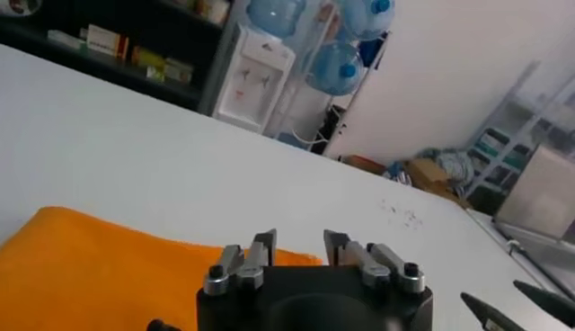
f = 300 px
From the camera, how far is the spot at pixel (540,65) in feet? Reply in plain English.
It's roughly 7.1 feet from the lens.
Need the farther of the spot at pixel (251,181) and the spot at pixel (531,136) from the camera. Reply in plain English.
The spot at pixel (531,136).
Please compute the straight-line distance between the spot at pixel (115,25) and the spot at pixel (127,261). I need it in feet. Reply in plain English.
About 5.6 feet apart.
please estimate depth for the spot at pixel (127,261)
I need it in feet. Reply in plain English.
Roughly 0.9 feet from the viewpoint.
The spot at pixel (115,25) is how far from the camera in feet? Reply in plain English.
The depth is 5.1 feet.
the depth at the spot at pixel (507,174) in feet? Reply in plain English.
The camera is 8.0 feet from the spot at pixel (507,174).
